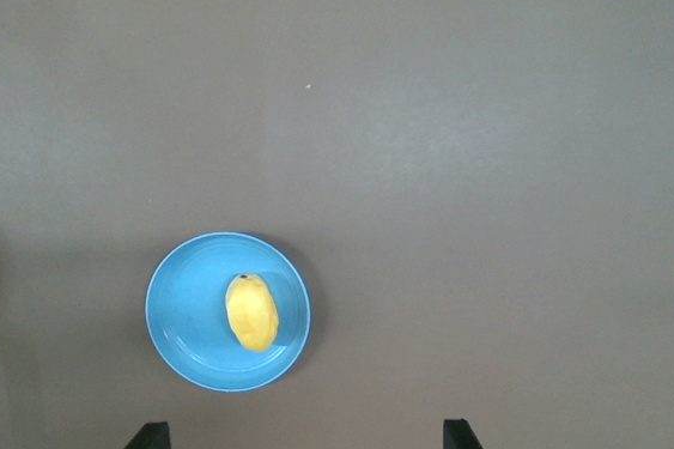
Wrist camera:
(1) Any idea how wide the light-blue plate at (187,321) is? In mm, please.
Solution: The real-world width of the light-blue plate at (187,321) is close to 196mm.
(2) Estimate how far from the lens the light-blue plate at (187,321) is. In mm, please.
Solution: The light-blue plate at (187,321) sits 570mm from the camera.
